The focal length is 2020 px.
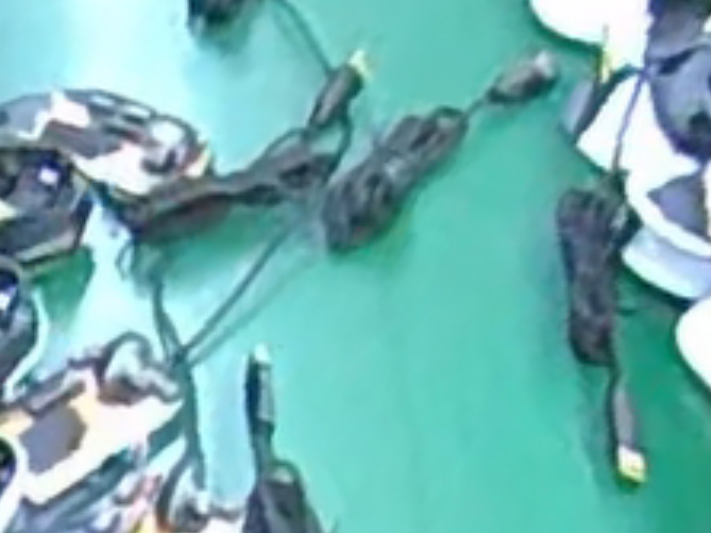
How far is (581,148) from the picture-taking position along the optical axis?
0.912 m

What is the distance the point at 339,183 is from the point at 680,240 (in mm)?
147

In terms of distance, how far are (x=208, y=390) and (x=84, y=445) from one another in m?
0.059

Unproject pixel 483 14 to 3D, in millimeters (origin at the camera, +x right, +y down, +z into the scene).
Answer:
(63, -126, 1015)

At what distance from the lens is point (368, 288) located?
854 millimetres

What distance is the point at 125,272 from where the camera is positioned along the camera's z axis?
856mm

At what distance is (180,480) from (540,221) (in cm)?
22.1

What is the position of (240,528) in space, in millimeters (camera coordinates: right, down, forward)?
(-41, 94, 728)

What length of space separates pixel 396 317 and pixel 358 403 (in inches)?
1.86

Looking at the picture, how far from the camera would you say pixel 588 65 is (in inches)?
37.72

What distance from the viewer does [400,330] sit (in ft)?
2.757

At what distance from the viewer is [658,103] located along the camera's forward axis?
0.910 m

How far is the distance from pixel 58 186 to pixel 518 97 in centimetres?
23.0

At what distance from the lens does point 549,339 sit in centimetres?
82.1

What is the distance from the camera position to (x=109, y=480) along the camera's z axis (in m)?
0.740

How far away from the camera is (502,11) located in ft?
3.338

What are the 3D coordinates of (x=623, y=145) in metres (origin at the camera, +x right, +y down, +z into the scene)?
(0.117, -0.053, 0.895)
